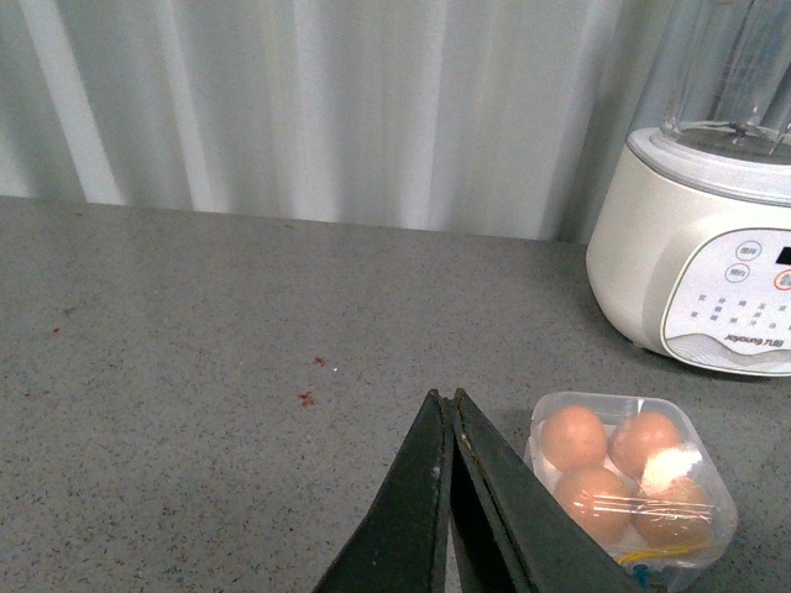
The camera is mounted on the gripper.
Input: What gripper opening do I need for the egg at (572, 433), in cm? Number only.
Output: 4.0
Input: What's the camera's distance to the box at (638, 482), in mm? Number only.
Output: 281
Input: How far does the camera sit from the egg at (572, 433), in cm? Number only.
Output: 30.8
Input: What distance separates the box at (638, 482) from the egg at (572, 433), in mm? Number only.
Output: 45
